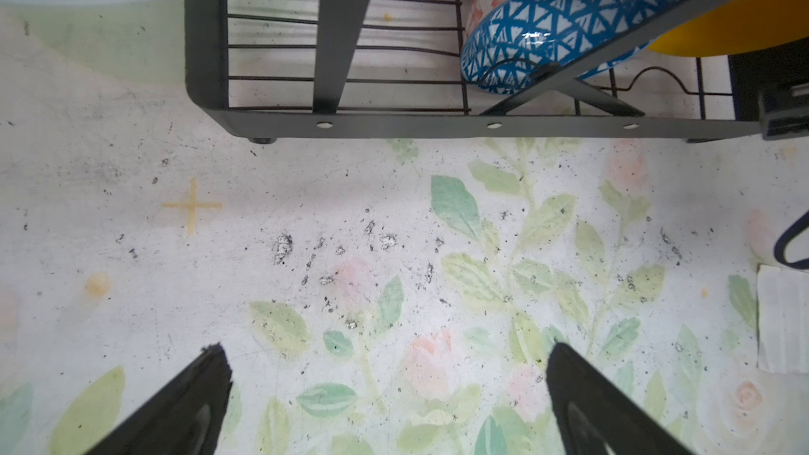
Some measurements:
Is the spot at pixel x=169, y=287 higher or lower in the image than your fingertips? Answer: higher
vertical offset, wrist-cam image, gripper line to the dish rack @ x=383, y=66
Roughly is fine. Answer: 5 centimeters up
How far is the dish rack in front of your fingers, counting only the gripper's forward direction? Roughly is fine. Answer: 18 centimeters
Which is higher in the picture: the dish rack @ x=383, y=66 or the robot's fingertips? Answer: the dish rack @ x=383, y=66
